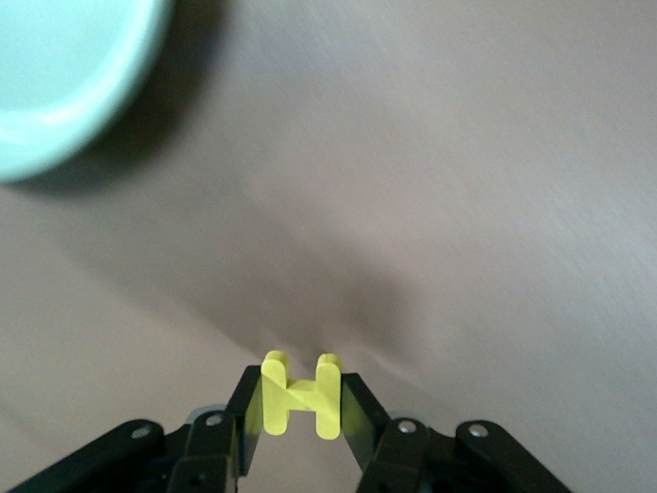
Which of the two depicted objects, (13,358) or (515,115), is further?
(13,358)

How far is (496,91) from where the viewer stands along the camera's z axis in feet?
0.476

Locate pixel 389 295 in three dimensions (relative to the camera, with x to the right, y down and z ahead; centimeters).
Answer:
(2.6, 2.1, 17.1)

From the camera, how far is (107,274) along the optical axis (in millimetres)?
200

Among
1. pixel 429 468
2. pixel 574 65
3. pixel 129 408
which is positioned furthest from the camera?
pixel 129 408

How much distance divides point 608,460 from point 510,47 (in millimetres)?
172

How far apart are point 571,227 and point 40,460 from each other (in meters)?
0.313

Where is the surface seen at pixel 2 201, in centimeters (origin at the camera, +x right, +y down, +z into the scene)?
(-16.5, -2.3, 20.3)

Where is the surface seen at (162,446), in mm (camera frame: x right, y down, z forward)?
(-46, 55, 109)

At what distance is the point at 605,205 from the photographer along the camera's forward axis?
0.146m

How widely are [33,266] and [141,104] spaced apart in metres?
0.109

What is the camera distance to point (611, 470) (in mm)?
167

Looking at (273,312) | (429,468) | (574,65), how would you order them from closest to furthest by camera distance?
(429,468)
(574,65)
(273,312)

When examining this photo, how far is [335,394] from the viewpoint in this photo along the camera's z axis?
143 millimetres

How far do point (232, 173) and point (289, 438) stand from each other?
0.431 feet

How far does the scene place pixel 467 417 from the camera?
6.92 inches

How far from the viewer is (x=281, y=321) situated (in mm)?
184

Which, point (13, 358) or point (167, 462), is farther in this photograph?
point (13, 358)

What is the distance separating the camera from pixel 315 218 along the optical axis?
17.0cm

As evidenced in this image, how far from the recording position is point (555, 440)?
0.557 feet

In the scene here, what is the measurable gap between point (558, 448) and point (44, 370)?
10.45 inches

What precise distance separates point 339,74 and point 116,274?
0.467 ft

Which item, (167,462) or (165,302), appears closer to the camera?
(167,462)
